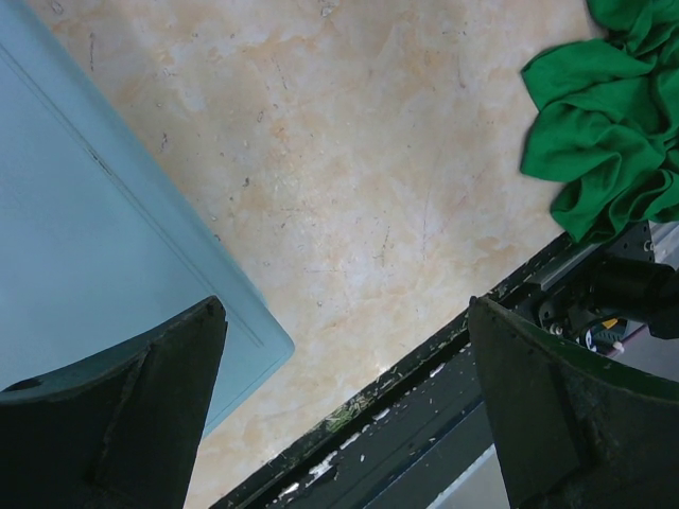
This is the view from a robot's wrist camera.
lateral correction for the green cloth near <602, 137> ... Right.
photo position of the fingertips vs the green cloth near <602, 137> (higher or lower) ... Lower.
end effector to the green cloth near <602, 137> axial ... 0.257 m.
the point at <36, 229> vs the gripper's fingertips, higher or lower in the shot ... Higher.
